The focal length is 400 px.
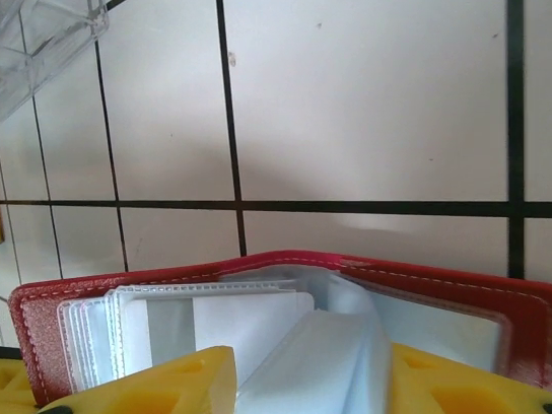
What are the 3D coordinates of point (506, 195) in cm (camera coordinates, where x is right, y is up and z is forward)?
(5.7, 0.3, 9.6)

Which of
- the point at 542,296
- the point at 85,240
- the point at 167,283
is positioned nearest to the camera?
the point at 542,296

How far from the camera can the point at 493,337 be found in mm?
96

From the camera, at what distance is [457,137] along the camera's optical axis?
0.337ft

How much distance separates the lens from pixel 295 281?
124mm

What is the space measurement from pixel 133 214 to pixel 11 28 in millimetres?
174

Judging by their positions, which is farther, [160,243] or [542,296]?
[160,243]

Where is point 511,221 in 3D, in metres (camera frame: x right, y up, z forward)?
(0.059, -0.004, 0.096)

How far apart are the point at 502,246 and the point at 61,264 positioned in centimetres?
29.4

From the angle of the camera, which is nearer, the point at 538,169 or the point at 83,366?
the point at 538,169

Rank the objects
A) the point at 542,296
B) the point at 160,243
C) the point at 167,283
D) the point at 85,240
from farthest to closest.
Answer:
the point at 85,240, the point at 160,243, the point at 167,283, the point at 542,296

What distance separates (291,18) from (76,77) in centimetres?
16.3

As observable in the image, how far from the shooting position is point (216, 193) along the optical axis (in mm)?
170

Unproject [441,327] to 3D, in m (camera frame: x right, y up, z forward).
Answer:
(0.044, -0.032, 0.103)

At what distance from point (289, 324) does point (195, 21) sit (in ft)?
0.406

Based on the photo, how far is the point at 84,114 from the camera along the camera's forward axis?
9.42 inches

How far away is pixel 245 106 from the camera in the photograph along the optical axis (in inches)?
5.99

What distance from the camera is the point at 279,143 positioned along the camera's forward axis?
0.471 feet

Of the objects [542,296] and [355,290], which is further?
[355,290]

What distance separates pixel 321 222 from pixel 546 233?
2.60 inches

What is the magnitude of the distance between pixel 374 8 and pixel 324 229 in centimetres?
6.9

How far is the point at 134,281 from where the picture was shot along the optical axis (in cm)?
11.2

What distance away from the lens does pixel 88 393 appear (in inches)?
2.71
